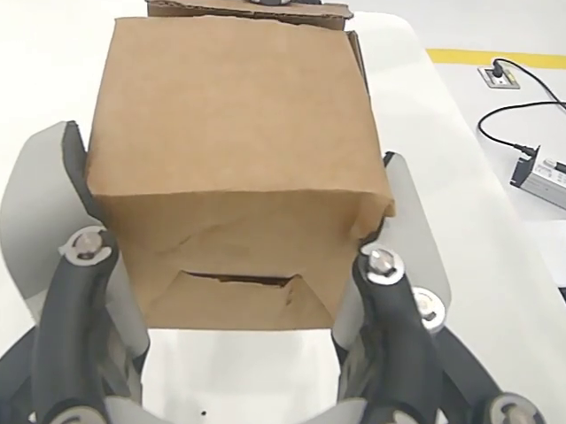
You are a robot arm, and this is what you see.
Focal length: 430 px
Width-wise, the carton at <236, 134> comes in at 72 mm.
From the viewpoint of this photo, the carton at <236, 134> is 109 mm away.
The object referred to as the carton at <236, 134> is roughly 102 mm long.
